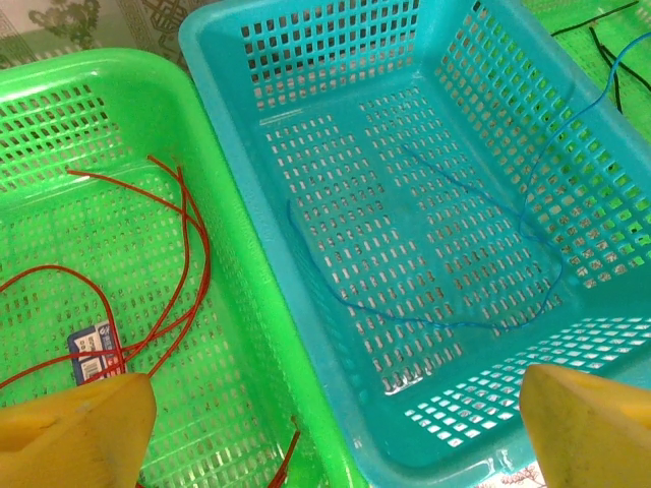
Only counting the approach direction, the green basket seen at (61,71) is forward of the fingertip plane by 22.9 cm.
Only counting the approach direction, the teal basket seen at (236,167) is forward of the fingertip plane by 16.7 cm.
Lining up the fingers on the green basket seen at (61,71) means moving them 19.0 cm to the left and 6.1 cm up.
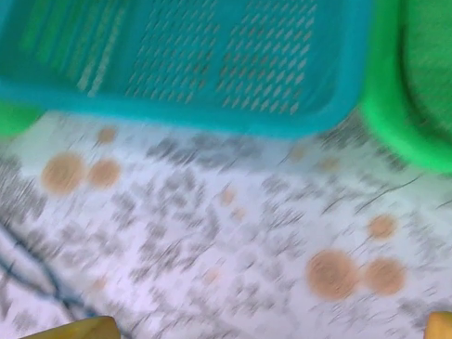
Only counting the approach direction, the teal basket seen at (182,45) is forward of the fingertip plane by 31.4 cm.
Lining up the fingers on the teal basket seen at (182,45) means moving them 8.3 cm to the left and 5.4 cm up.
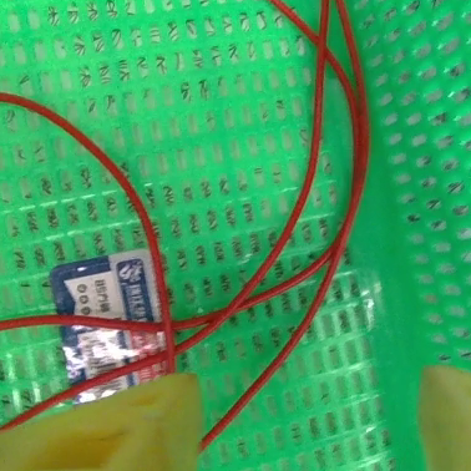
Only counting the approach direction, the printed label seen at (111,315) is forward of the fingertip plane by 6.5 cm.
